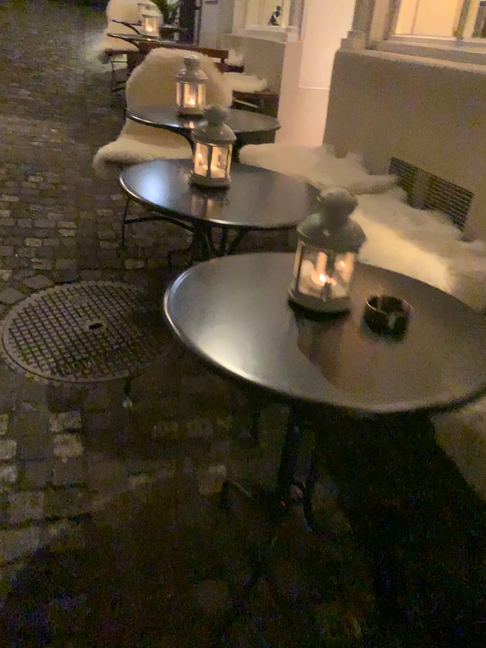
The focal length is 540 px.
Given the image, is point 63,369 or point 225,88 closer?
point 63,369

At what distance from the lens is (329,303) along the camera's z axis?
36.9 inches

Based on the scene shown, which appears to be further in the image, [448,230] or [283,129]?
[283,129]

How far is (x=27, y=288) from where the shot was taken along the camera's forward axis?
7.73 ft

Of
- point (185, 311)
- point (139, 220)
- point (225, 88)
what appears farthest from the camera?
point (139, 220)

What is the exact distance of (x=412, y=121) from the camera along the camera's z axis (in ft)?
6.47

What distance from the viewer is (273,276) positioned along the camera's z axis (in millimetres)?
1074

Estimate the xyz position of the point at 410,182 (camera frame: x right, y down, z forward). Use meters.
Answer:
(0.63, -0.50, 2.01)

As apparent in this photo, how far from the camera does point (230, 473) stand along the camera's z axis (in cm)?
157

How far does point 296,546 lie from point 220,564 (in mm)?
195

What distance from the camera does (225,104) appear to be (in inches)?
104

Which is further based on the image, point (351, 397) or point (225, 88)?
point (225, 88)

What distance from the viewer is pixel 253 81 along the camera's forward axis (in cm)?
328

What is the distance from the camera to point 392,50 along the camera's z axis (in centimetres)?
224

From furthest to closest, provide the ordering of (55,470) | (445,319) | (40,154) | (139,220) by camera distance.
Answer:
(40,154), (139,220), (55,470), (445,319)

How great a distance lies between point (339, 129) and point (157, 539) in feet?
6.67

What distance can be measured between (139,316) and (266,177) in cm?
90

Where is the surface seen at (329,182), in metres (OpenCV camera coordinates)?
(0.35, -0.55, 2.19)

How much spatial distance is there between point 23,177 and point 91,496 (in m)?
2.47

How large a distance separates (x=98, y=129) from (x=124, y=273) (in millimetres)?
2485

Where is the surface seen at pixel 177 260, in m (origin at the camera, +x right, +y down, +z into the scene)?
(-0.32, -0.28, 2.64)

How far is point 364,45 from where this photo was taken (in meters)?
2.42

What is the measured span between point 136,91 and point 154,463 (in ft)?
6.18
